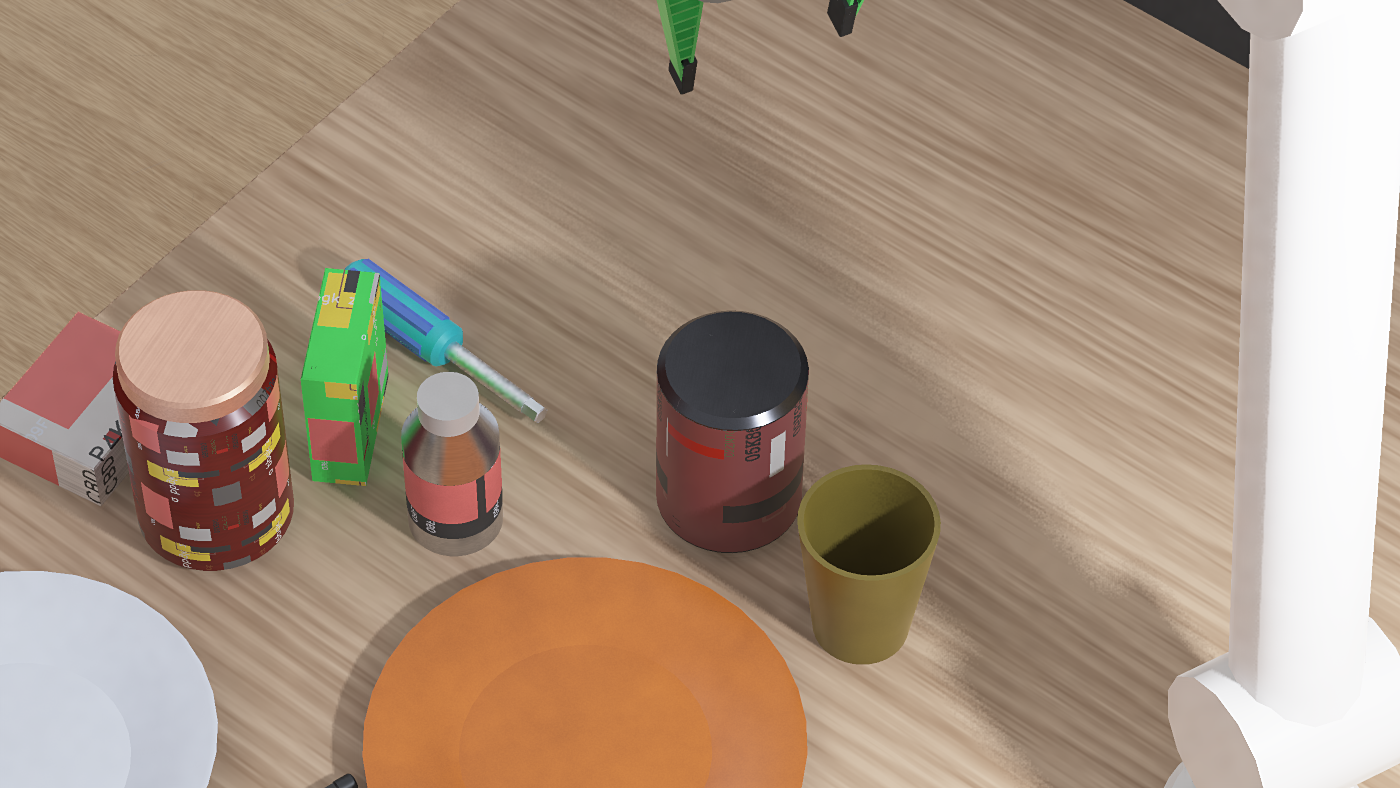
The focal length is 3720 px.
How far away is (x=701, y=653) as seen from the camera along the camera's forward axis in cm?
182.0

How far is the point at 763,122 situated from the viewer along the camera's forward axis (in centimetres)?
204.9

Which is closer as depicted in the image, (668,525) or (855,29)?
(668,525)

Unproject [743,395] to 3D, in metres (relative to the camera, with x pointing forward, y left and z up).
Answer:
(1.792, -0.021, -0.001)

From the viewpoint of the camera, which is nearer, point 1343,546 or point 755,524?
point 1343,546

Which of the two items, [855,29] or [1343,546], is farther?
[855,29]

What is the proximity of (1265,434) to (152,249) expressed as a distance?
1.53 meters

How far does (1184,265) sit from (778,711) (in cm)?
36.8

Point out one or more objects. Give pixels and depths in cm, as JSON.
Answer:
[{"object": "jar", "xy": [203, 430], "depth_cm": 176.5}]

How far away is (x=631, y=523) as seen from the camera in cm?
188.0

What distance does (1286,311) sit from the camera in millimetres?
1465

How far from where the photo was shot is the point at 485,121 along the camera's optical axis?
6.715 feet

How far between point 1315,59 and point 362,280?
0.63 metres

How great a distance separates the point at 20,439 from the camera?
6.149 ft

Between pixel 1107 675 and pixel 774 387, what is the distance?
0.22m

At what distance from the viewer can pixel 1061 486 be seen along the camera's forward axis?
1.90m

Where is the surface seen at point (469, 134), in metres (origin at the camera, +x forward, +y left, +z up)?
(2.041, 0.127, 0.142)

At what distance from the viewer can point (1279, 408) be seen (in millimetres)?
1502
